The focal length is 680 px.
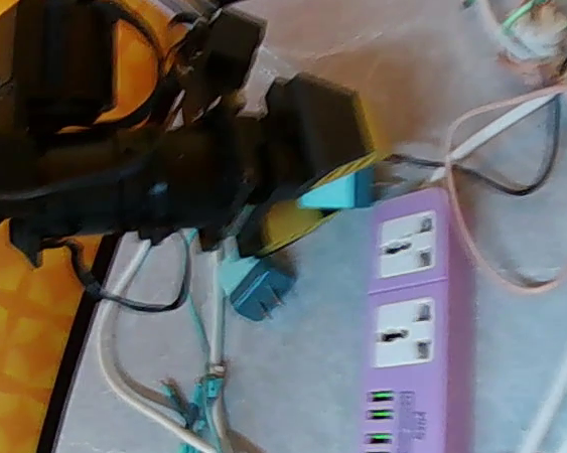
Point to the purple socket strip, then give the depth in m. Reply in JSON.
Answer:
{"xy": [410, 338], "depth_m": 0.336}

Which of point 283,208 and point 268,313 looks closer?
point 283,208

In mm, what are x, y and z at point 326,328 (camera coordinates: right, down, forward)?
(27, 63, 414)

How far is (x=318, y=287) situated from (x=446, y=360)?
129mm

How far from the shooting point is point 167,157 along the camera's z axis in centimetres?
34.5

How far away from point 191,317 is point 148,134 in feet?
0.65

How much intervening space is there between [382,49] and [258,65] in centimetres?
13.8

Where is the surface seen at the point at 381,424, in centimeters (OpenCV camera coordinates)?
(4.8, 9.9, 32.8)

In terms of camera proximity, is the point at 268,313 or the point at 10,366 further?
the point at 10,366

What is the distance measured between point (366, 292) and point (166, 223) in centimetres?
11.4

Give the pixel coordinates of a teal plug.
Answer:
(336,191)

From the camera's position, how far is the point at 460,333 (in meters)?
0.34

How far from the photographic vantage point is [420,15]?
0.47 meters

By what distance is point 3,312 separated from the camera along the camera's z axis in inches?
23.35

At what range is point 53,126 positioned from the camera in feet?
1.07

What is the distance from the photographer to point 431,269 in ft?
1.13

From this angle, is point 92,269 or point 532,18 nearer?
point 532,18

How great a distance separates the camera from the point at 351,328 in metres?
0.40

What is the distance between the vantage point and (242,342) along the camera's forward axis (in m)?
0.46
